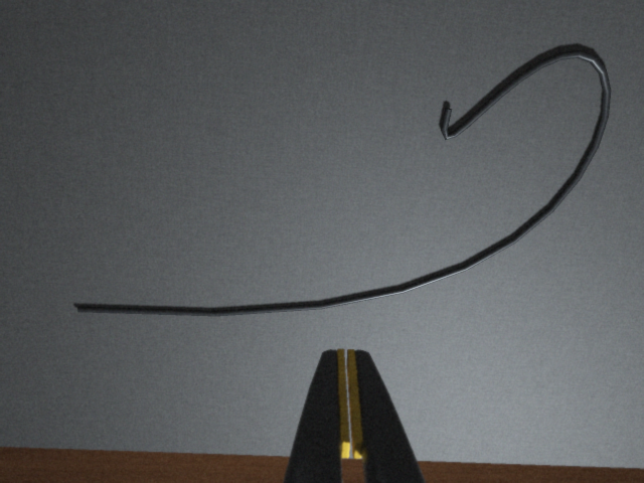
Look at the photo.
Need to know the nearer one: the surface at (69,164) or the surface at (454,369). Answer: The closer one is the surface at (69,164).
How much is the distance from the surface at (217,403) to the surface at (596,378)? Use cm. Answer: About 29.6 centimeters apart.
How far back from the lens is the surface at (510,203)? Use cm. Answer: Around 27.8 centimeters.
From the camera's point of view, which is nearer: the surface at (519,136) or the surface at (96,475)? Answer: The surface at (519,136) is the nearer one.
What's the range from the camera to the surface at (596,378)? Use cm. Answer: About 34.7 centimeters.
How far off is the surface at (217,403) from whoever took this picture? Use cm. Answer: 34.9 centimeters or so.
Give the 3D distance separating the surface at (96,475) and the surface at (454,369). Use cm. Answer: ~151.3 centimeters
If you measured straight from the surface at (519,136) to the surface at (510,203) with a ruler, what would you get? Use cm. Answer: I get 4.2 centimeters.
